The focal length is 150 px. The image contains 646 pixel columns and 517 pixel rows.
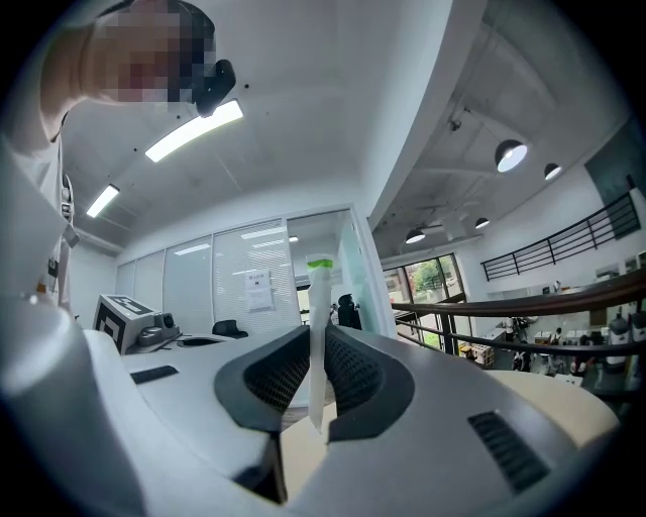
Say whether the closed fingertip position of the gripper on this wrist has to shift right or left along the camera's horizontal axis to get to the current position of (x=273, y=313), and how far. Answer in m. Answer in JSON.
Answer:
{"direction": "left", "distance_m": 0.560}

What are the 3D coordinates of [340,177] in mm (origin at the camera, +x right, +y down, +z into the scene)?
(289, -1165, 2129)

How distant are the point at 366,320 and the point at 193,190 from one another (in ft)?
12.44

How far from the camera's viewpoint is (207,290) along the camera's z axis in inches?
69.53

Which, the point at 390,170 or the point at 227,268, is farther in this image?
the point at 227,268

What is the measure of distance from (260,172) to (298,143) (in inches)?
30.11

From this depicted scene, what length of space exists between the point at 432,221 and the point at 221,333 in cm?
525.4

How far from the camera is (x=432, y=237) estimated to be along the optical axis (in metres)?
4.23

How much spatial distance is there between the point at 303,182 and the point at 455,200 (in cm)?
510.4

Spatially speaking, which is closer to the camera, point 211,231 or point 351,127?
point 351,127

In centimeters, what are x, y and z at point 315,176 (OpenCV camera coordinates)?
(-8.9, -119.1, 215.3)

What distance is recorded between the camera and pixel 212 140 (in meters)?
1.70

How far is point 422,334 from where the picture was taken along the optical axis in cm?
468.5

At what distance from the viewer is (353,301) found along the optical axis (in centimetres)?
250.6

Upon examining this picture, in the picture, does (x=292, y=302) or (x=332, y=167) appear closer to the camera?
(x=292, y=302)

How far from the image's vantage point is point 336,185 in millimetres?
2091

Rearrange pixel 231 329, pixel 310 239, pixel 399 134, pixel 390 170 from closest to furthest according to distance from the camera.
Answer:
pixel 399 134 → pixel 390 170 → pixel 231 329 → pixel 310 239

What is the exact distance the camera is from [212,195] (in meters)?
2.19

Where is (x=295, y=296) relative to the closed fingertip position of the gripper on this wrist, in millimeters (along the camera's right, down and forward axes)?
(-298, 431, 1625)

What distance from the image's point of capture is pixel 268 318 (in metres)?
1.67

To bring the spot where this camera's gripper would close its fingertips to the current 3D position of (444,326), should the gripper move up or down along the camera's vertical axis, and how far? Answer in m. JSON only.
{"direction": "down", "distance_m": 0.505}

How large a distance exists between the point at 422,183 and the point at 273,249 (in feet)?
12.74

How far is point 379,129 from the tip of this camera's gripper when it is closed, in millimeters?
1658

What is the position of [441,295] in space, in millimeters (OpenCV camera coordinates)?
(4697, 1580, 4954)

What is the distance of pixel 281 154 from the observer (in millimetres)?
2278

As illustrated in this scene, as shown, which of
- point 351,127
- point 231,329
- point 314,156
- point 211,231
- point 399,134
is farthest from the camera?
point 314,156

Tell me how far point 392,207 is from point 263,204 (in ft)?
11.84
